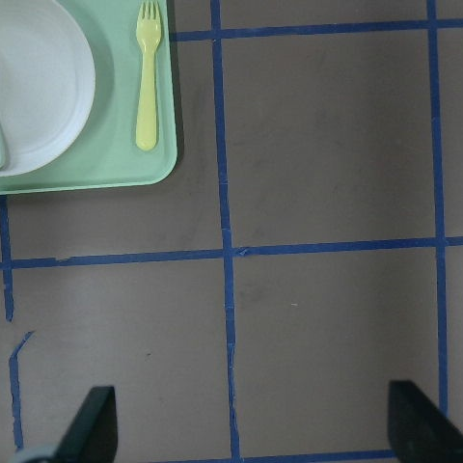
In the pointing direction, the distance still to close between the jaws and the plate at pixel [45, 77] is 34 cm.
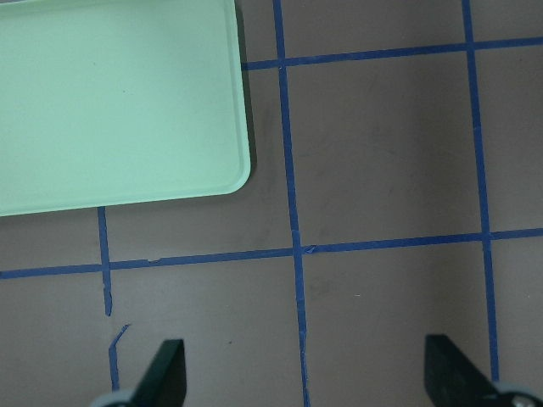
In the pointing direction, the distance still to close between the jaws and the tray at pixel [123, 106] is 35 cm.
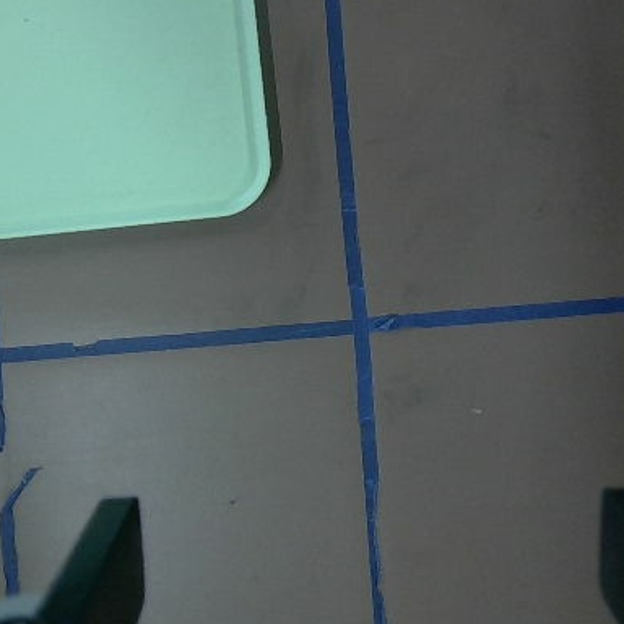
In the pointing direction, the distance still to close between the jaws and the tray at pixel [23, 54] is 35 cm.
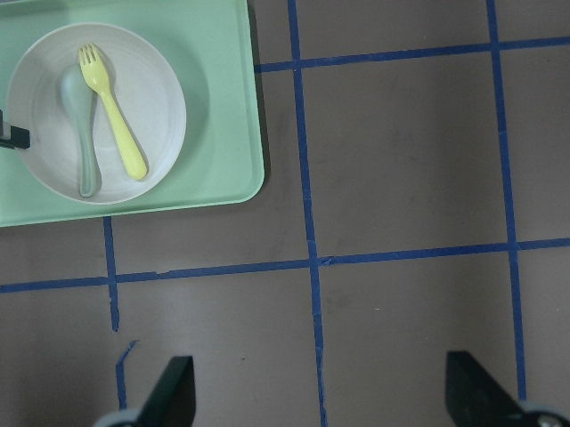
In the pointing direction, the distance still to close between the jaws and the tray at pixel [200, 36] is 35 cm.
